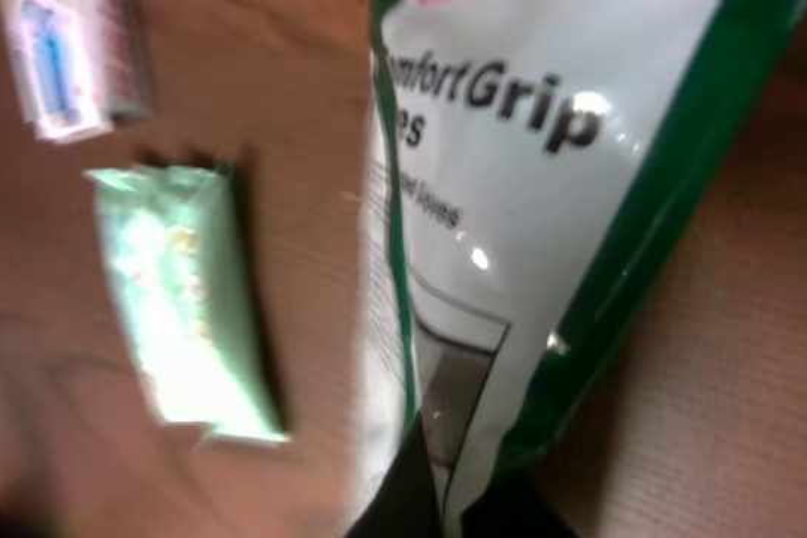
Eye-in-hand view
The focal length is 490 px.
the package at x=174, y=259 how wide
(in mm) 62mm
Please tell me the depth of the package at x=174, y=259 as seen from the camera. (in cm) 19.9cm
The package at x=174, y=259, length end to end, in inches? 5.1in
